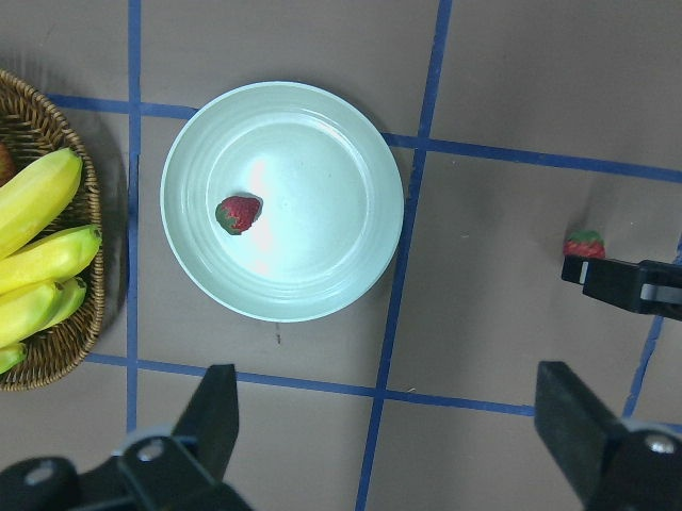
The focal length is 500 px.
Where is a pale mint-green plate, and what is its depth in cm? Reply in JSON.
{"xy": [288, 144], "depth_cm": 40.9}
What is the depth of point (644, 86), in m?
0.40
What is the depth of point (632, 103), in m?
0.40
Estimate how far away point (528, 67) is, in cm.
39.5
